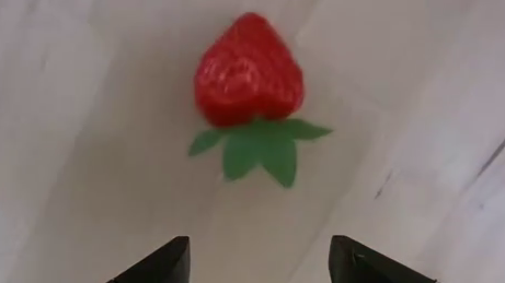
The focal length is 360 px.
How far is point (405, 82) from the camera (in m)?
0.127
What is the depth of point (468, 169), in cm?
14.4
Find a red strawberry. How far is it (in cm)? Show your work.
Location: (250, 86)
Opposite edges: (200, 109), (288, 50)
Size in pixels = √((288 - 200)² + (109 - 50)²) = 106 px
True size ≈ 2.8 cm
Depth = focal length · true size / size in pixels = 360 · 2.8 / 106 = 9.5 cm
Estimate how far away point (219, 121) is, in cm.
9.9
